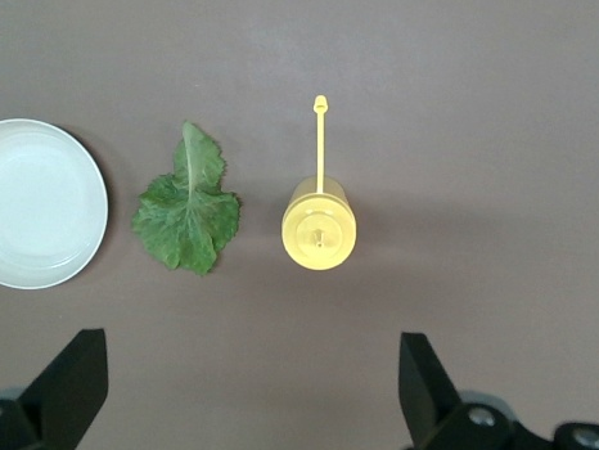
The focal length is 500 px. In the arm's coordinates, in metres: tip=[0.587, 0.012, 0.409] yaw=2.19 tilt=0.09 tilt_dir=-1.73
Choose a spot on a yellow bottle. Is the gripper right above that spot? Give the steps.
Yellow bottle: pixel (318, 220)
Going straight down, the gripper lands at: (294, 220)
Offset right in the image ≈ 0.020 m
Offset up in the image ≈ 0.000 m
Image right, in the arm's axes = (cos(yaw), sin(yaw)) = (cos(2.19), sin(2.19)) = (-0.580, 0.814)
Image up, in the arm's axes = (-sin(yaw), cos(yaw)) = (-0.814, -0.580)
Move = offset right × image right + offset up × image up = 0.020 × (-0.580, 0.814) + 0.000 × (-0.814, -0.580) = (-0.012, 0.016) m
Goal = tip + move = (0.587, 0.012) + (-0.012, 0.016) = (0.575, 0.028) m
Length of the move = √((-0.012)² + 0.016²) = 0.02000 m
Lined up (within 0.02 m)? 0.02000 ≥ 0.02, so no
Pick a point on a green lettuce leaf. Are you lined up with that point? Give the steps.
Green lettuce leaf: pixel (187, 219)
Going straight down, the gripper lands at: (294, 220)
Offset right in the image ≈ -0.129 m
Offset up in the image ≈ -0.024 m
Image right, in the arm's axes = (cos(yaw), sin(yaw)) = (cos(2.19), sin(2.19)) = (-0.580, 0.814)
Image up, in the arm's axes = (-sin(yaw), cos(yaw)) = (-0.814, -0.580)
Move = offset right × image right + offset up × image up = -0.129 × (-0.580, 0.814) + (-0.024) × (-0.814, -0.580) = (0.094, -0.091) m
Goal = tip + move = (0.587, 0.012) + (0.094, -0.091) = (0.681, -0.079) m
Length of the move = √(0.094² + (-0.091)²) = 0.131 m
Lined up (within 0.02 m)? 0.131 ≥ 0.02, so no
